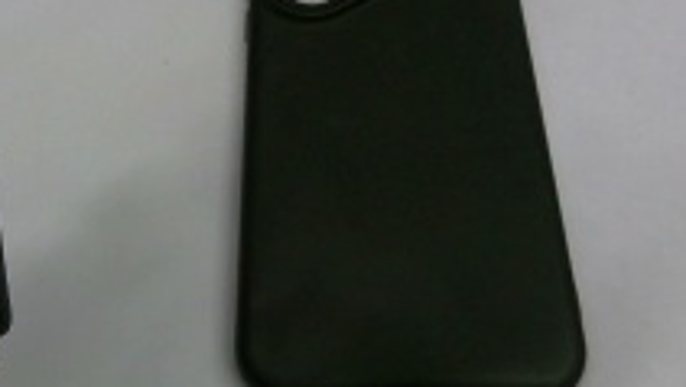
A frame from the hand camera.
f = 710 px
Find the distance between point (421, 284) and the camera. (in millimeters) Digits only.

164

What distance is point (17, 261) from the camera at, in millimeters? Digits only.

169

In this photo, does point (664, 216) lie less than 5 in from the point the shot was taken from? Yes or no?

No

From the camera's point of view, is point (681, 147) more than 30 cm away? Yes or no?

No

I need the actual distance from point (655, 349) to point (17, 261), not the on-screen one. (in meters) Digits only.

0.153

